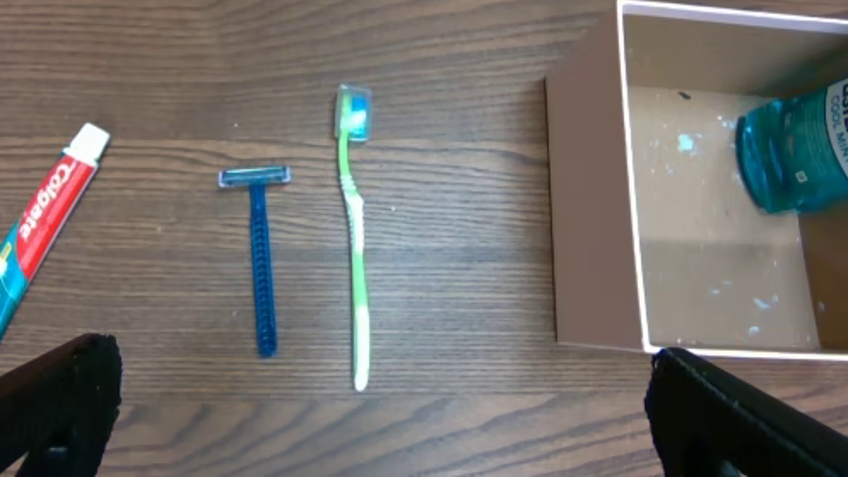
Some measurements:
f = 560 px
For someone opposite the camera, to bring the blue razor at (x=248, y=176) closer to the blue mouthwash bottle at (x=830, y=142), should I say move it to your right or left?
=> Left.
With pixel x growing to the right, is the x of the green toothbrush at (x=354, y=98) minus the x of the blue mouthwash bottle at (x=830, y=142) negative or positive?
=> Negative.
To set a cup down right next to the blue razor at (x=248, y=176), which side of the image should it go on, left or right?
=> Left.
